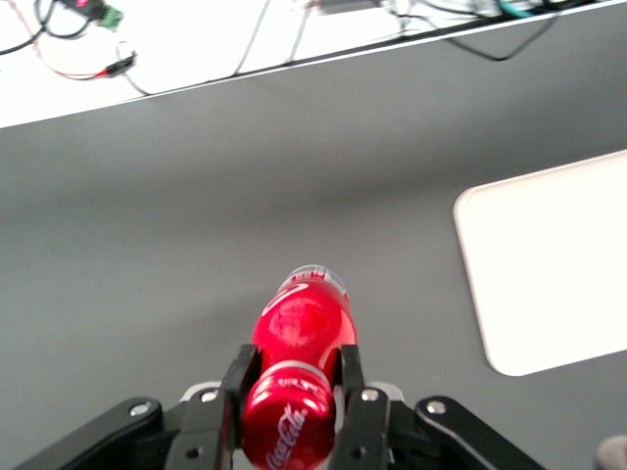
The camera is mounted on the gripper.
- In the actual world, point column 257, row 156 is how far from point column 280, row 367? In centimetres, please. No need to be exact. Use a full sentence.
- A string stretched from point column 257, row 156 to point column 280, row 367 would measure 41 centimeters.
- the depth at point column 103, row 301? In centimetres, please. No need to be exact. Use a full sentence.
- Point column 103, row 301 lies at roughly 50 centimeters from the camera.
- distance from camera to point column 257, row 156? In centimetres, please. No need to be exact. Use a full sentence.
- The camera sees point column 257, row 156 at a depth of 50 centimeters.
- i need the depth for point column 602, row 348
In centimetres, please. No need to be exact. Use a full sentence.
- Along the camera's viewing axis, point column 602, row 348 is 51 centimeters out.
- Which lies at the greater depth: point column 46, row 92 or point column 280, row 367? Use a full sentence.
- Between point column 46, row 92 and point column 280, row 367, the greater distance from the camera belongs to point column 46, row 92.
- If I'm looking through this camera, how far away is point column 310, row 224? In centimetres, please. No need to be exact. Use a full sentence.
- The camera sees point column 310, row 224 at a depth of 50 centimeters.
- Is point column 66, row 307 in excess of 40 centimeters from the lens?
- yes
